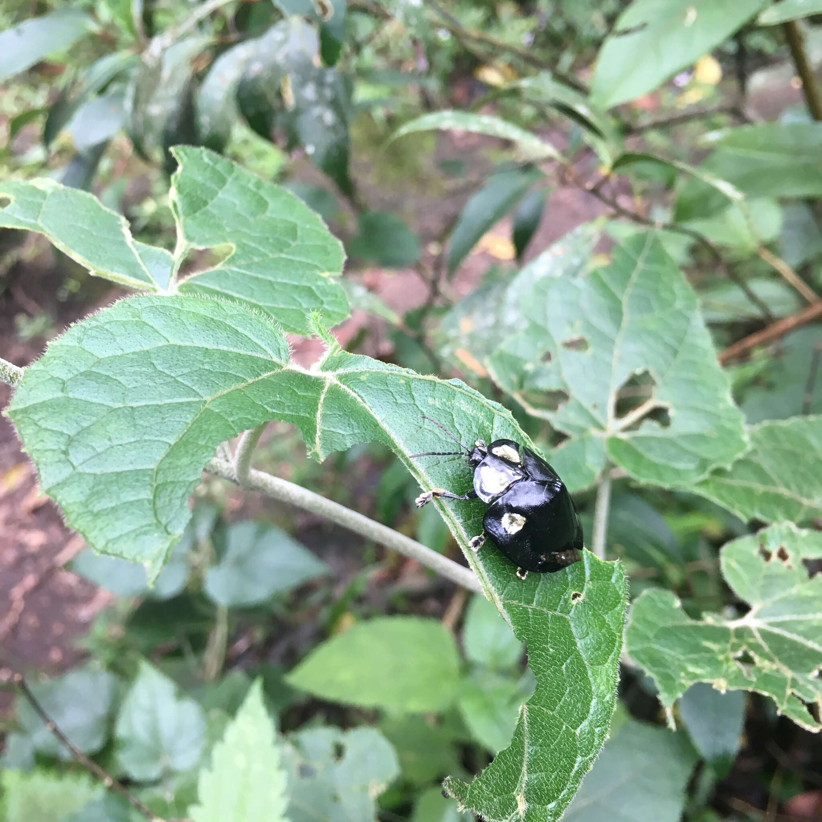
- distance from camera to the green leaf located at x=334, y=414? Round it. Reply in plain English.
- The green leaf located at x=334, y=414 lies at roughly 0.06 metres from the camera.
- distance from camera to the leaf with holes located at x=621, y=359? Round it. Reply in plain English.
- The leaf with holes located at x=621, y=359 lies at roughly 0.11 metres from the camera.
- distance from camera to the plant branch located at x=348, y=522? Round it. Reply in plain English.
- The plant branch located at x=348, y=522 lies at roughly 0.08 metres from the camera.
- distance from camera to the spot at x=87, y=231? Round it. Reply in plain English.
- The spot at x=87, y=231 lies at roughly 0.08 metres from the camera.
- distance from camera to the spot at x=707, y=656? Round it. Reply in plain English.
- The spot at x=707, y=656 lies at roughly 0.09 metres from the camera.
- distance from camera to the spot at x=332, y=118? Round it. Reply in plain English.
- The spot at x=332, y=118 lies at roughly 0.13 metres from the camera.
